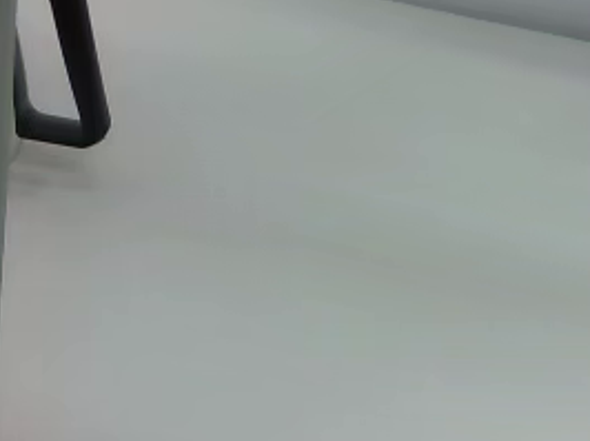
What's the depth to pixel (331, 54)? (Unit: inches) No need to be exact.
30

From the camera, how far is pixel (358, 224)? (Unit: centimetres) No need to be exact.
59

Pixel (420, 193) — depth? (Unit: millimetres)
624

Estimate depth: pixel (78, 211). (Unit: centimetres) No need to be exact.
56

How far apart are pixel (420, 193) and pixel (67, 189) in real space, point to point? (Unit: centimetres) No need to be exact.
16

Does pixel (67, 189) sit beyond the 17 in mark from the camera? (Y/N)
Y

